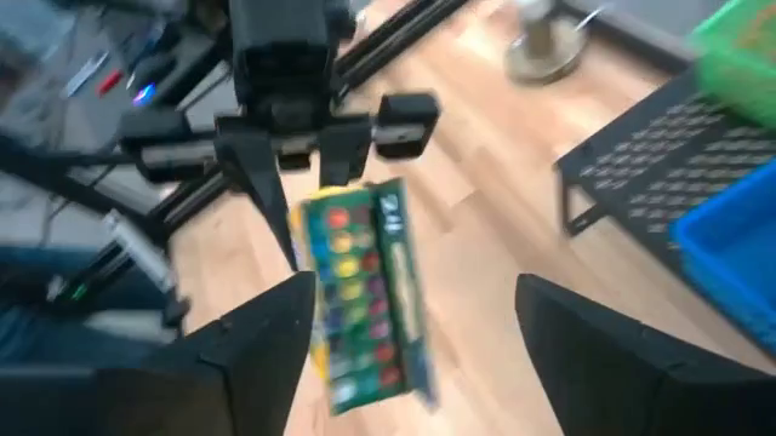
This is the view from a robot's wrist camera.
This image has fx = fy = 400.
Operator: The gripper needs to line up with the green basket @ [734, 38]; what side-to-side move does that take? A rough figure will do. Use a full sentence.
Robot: The arm's lateral step to align the jaws with the green basket @ [734, 38] is 229 mm to the right.
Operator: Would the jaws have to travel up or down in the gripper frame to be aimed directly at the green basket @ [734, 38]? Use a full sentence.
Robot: For pointing at the green basket @ [734, 38], the required vertical shift in the tool frame is up.
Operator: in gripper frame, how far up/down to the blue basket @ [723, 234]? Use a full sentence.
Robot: In the gripper's frame, the vertical correction needed to align with the blue basket @ [723, 234] is 33 mm down.
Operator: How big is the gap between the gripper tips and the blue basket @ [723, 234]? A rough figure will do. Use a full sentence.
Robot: The separation between the fingertips and the blue basket @ [723, 234] measures 226 mm.
